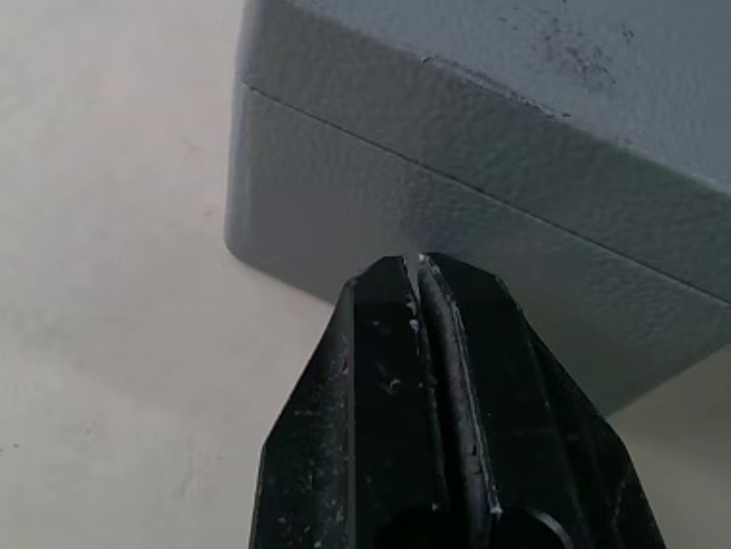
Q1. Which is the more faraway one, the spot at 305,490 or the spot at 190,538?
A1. The spot at 190,538.

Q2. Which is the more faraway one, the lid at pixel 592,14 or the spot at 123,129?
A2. The spot at 123,129.

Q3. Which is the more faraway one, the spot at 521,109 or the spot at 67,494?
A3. The spot at 67,494.

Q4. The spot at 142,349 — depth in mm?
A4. 113 millimeters.

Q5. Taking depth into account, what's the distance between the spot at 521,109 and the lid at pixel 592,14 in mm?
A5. 14 millimeters.

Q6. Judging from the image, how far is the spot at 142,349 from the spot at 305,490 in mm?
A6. 57 millimeters.

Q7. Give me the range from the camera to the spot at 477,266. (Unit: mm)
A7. 93 millimeters.

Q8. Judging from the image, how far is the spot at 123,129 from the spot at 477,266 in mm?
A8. 72 millimeters.

